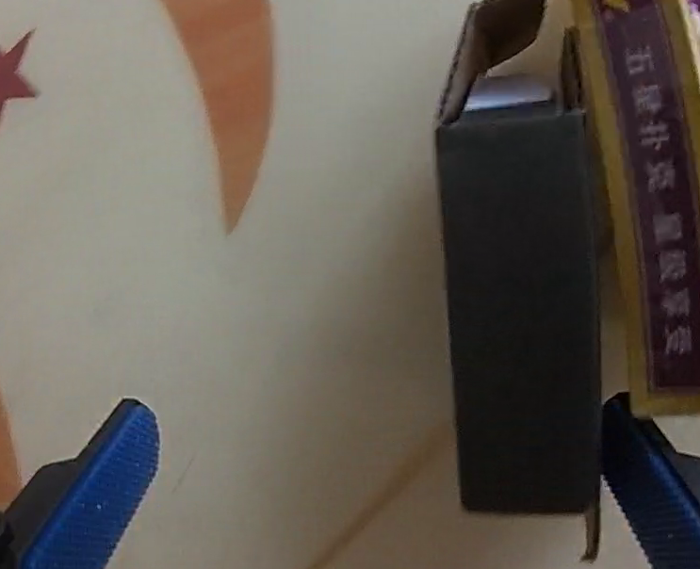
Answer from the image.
Prompt: distance camera the surface at <24, 266>
Answer in millimetres. A rough figure will do.
Response: 182 mm

Prompt: Work out how far the surface at <689, 350> is from the camera's viewpoint. Answer in millimetres. A rough figure will do.
Response: 79 mm

Prompt: Camera distance of the surface at <585, 425>? Answer in millimetres. A rough figure will do.
Response: 86 mm

Prompt: what is distance of the surface at <138, 374> to the camera
Answer in millimetres. A rough figure will do.
Response: 175 mm

Prompt: How much distance separates the camera from the surface at <449, 449>? Answer in millimetres. A rough figure will do.
Response: 157 mm

Prompt: Can you measure the surface at <314, 212> to the surface at <24, 266>? Answer in millimetres. A rough figure will do.
Response: 108 mm

